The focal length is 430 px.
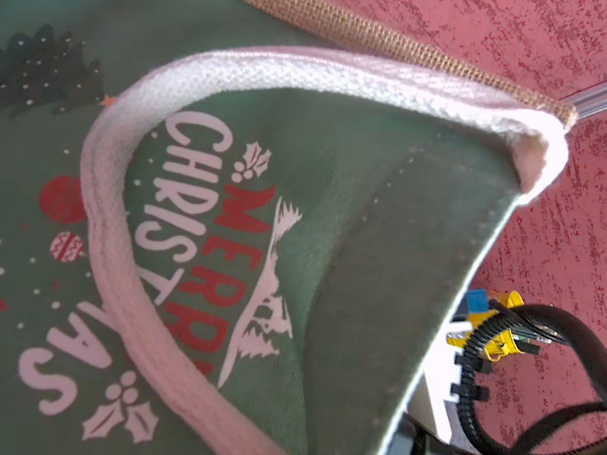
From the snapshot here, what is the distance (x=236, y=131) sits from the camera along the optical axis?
0.172m

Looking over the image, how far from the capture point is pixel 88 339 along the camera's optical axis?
142mm

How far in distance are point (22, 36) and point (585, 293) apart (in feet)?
2.704

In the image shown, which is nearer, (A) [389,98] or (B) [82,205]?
(A) [389,98]

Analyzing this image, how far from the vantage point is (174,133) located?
17.3 centimetres

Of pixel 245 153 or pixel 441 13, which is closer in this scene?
pixel 245 153

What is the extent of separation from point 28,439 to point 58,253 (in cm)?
5.9

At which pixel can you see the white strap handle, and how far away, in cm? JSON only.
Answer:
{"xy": [128, 287], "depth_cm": 14.4}

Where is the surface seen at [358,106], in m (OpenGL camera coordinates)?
(0.020, 0.040, -0.155)

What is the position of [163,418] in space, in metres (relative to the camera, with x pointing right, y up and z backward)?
(-0.043, -0.055, -0.130)

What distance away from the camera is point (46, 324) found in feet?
0.472

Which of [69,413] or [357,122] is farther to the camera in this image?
[357,122]

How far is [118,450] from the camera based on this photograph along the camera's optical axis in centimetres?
12.5

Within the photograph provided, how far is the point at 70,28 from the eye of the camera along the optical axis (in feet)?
0.676

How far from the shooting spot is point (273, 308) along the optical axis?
140mm

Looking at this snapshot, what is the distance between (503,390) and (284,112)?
0.788 meters

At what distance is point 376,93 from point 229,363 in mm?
91

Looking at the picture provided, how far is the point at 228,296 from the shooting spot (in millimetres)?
146
